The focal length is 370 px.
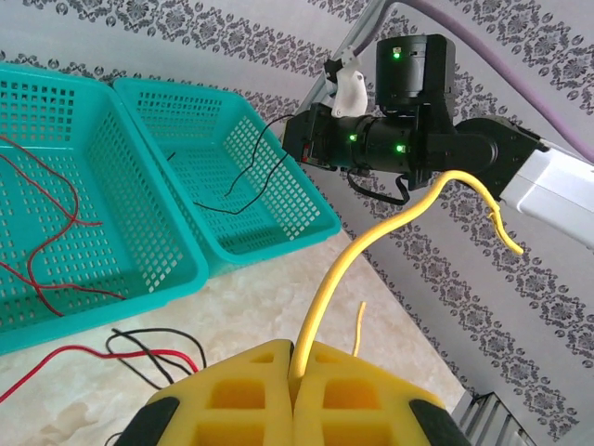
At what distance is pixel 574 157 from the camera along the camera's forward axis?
0.945 feet

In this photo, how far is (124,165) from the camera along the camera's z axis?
1.571ft

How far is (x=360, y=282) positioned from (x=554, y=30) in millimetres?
526

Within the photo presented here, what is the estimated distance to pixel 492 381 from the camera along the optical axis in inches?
28.12

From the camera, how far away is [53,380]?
0.351 m

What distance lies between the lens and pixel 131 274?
45.6 cm

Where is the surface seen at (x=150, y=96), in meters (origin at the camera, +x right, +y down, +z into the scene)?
(-0.226, -0.209, 0.585)

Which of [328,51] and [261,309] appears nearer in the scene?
[261,309]

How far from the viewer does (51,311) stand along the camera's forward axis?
382 mm

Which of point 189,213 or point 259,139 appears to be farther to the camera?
point 259,139

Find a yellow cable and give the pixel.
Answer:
[364, 238]

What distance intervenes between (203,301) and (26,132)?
330 millimetres

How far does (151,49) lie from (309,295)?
0.464m

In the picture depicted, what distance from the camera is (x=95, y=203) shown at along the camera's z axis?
498 mm

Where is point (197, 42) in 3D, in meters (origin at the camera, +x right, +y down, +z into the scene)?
(-0.153, -0.300, 0.593)

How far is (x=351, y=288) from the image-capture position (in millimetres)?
691

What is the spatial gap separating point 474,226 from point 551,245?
0.417 ft

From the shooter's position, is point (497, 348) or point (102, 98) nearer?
point (102, 98)
